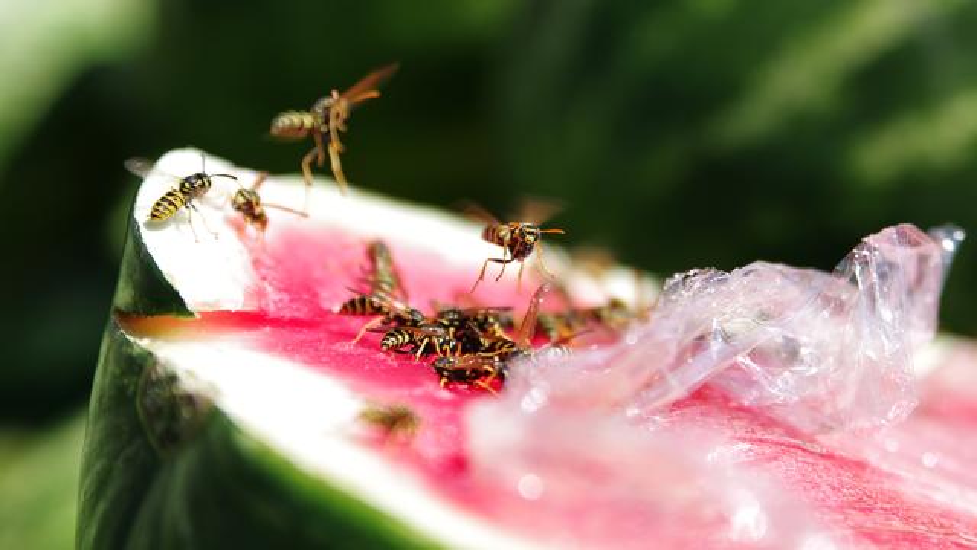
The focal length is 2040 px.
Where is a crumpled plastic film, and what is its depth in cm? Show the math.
Location: (774, 338)
Edges: (509, 390), (936, 304)
Span in the image = √((936 − 509)² + (390 − 304)²) = 436 px
True span ≈ 6.5 cm
Distance from the camera = focal length × true span ÷ span in the image = 2040 × 6.5 ÷ 436 = 30.4 cm
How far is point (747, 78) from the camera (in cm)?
41.7
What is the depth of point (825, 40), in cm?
41.0
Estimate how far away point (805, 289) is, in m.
0.30
